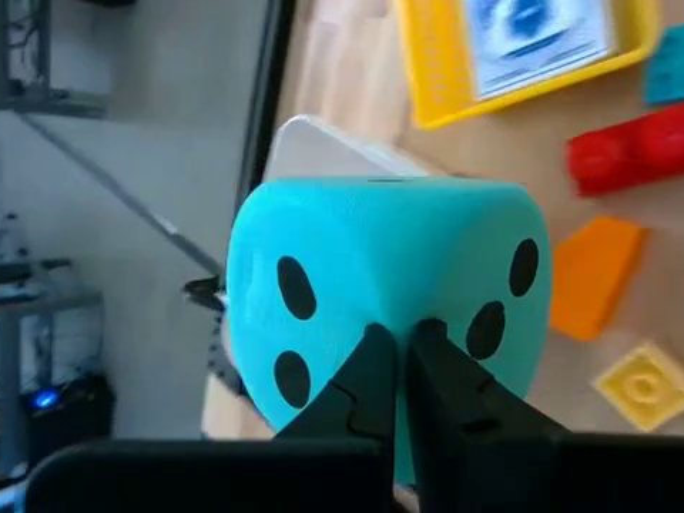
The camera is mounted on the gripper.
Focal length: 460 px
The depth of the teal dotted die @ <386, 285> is 0.098 meters.
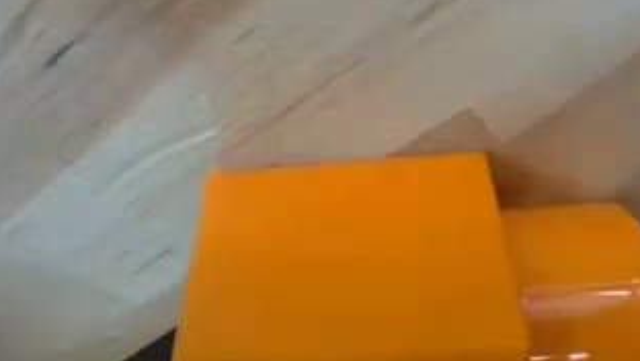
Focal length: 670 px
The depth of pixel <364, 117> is 0.085 meters.
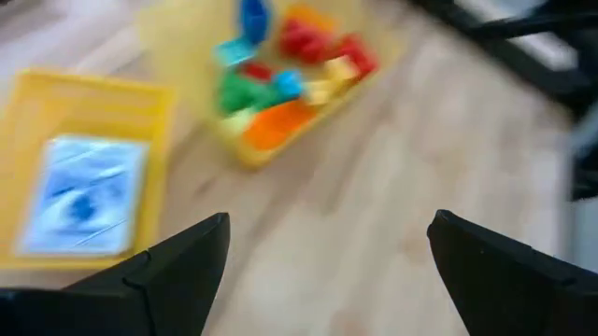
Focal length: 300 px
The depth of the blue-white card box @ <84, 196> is 0.228 meters.
